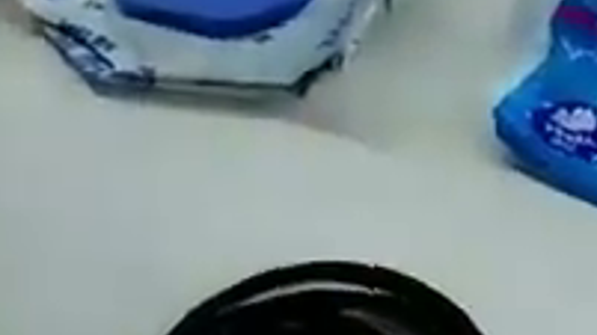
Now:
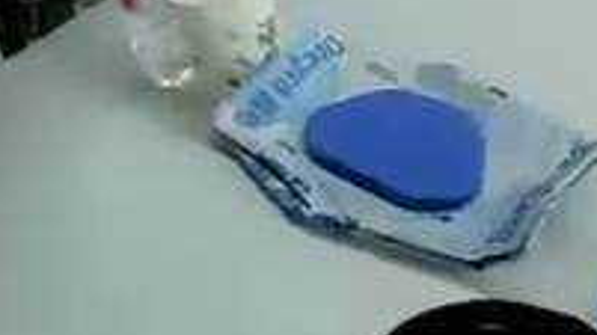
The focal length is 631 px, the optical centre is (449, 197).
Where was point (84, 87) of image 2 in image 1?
out of view
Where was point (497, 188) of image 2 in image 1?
out of view
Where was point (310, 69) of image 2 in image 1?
out of view
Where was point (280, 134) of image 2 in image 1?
out of view
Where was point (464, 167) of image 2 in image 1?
out of view
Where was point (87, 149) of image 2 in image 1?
out of view
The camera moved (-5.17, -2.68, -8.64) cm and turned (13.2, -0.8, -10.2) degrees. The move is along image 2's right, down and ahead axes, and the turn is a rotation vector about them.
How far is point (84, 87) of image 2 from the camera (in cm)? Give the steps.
Match in image 1: out of view, so can't triangulate
Depth by eye ~ 44.3 cm
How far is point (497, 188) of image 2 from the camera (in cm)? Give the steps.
Match in image 1: out of view, so can't triangulate
Depth by eye ~ 31.5 cm
